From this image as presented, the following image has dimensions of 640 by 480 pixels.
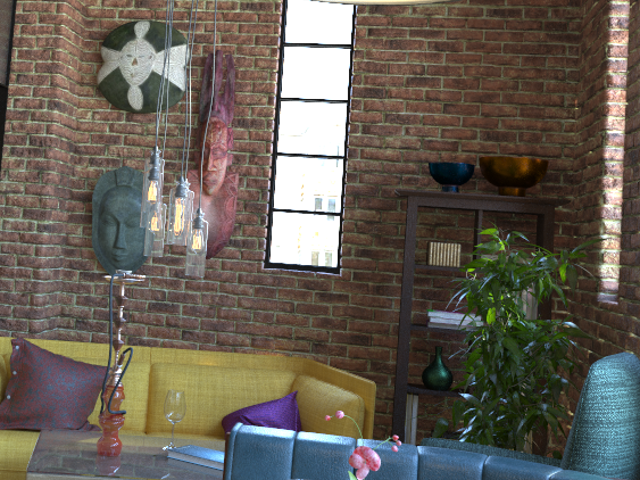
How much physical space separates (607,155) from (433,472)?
7.55 ft

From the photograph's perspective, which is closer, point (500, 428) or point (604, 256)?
point (500, 428)

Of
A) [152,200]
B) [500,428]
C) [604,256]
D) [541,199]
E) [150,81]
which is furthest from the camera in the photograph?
[150,81]

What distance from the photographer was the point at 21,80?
5192 mm

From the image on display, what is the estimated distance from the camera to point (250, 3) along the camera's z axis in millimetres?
5486

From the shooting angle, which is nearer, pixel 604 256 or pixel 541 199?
pixel 604 256

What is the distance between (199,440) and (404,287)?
4.45 ft

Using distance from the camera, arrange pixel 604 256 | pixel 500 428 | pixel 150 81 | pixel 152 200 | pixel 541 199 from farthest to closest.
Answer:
pixel 150 81 > pixel 541 199 > pixel 604 256 > pixel 500 428 > pixel 152 200

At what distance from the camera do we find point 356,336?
17.9 ft

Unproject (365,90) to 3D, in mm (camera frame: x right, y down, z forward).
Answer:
(242, -806, 5447)

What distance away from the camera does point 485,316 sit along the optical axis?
4.25m

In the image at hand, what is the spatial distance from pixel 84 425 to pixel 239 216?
1.40 m

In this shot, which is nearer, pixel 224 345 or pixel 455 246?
pixel 455 246

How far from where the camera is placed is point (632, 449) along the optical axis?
10.5ft

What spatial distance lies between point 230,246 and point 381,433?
1.25 meters

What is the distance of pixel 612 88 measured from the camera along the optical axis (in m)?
4.72

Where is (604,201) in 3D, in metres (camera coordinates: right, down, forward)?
(1.25, -0.18, 4.71)

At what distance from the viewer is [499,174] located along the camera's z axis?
5.07 metres

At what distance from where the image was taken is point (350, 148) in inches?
215

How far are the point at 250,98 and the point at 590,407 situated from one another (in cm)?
293

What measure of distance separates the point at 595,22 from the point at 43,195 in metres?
2.89

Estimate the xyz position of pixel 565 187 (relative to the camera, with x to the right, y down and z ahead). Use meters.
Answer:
(1.24, -0.28, 5.39)

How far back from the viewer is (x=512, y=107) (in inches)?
213
